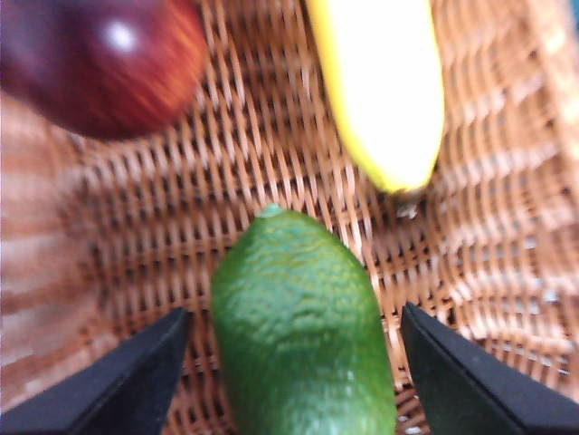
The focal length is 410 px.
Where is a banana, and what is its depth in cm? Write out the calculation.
Position in the image: (380, 82)
Opposite edges: (331, 103), (443, 83)
Span in pixels = sqrt((443 - 331)**2 + (103 - 83)**2) = 114 px
Physical span ~ 3.8 cm
Distance = focal length * physical span / span in pixels = 410 * 3.8 / 114 = 13.7 cm
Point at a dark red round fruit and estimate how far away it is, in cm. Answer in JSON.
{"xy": [100, 63], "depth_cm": 10.9}
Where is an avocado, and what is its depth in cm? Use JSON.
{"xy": [298, 336], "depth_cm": 10.3}
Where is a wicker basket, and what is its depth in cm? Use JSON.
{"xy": [507, 227], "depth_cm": 13.7}
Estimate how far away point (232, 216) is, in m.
0.16
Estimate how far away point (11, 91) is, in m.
0.12
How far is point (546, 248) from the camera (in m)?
0.13
